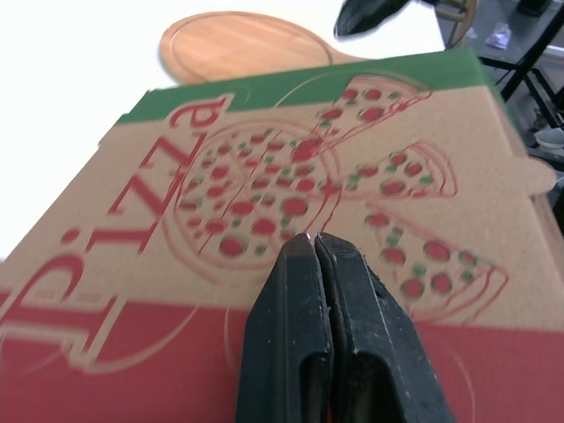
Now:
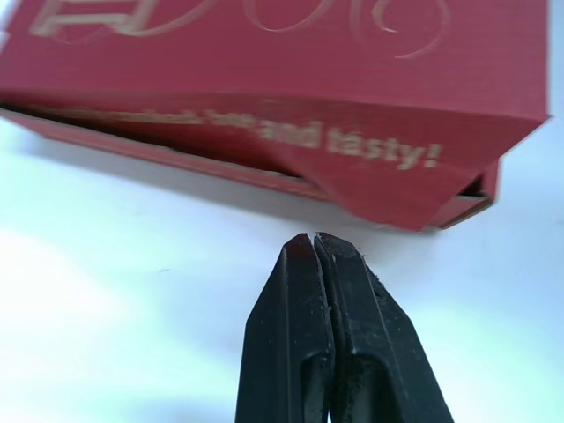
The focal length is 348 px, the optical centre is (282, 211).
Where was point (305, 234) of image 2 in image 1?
on the gripper
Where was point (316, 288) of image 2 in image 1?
on the gripper
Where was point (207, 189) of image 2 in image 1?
out of view
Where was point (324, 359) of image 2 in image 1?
on the gripper
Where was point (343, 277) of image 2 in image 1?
on the gripper
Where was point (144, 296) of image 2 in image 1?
out of view
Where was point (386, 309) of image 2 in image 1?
on the gripper
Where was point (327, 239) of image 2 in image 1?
on the gripper
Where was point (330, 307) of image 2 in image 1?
on the gripper
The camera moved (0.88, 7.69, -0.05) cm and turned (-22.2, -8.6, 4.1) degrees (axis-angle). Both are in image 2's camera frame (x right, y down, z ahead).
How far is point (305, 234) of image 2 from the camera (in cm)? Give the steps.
Match in image 1: it moves with the camera, so can't triangulate
Estimated depth ≈ 9.7 cm
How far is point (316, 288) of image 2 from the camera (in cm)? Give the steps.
Match in image 1: it moves with the camera, so can't triangulate
Estimated depth ≈ 6.9 cm
